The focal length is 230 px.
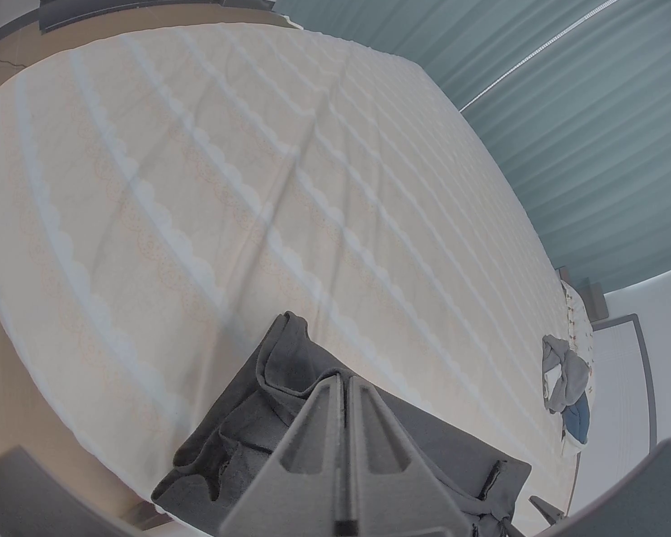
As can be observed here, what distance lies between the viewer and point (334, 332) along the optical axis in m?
0.212

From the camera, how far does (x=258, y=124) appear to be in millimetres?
241

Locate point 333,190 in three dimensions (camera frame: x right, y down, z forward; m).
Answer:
(-0.003, -0.092, 0.268)

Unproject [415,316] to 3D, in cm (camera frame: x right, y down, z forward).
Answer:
(9.9, 5.9, 27.8)

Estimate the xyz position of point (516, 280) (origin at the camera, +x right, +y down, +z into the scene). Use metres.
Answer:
(0.496, 0.035, 0.542)

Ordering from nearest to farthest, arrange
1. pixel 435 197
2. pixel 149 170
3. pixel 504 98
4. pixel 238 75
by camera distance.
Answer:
1. pixel 149 170
2. pixel 238 75
3. pixel 435 197
4. pixel 504 98

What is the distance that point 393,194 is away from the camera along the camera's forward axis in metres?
0.333

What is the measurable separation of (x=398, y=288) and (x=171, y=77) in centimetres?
37.5

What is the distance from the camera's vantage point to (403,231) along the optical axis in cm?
31.7

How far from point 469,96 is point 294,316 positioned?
5.179ft

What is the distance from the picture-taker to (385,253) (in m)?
0.282

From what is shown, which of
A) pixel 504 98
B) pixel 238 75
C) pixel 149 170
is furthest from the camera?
pixel 504 98

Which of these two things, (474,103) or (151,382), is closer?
(151,382)

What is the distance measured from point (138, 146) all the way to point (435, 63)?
1.610 m

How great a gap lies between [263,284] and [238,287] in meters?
0.021

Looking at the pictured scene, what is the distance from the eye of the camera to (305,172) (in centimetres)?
25.4

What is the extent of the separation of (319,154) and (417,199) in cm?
18.2

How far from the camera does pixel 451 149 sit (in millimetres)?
578

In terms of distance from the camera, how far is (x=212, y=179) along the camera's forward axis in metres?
0.191

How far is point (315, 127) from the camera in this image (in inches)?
11.43

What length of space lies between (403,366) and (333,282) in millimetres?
123

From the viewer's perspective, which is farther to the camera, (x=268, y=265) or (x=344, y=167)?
(x=344, y=167)

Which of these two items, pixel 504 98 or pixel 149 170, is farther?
pixel 504 98
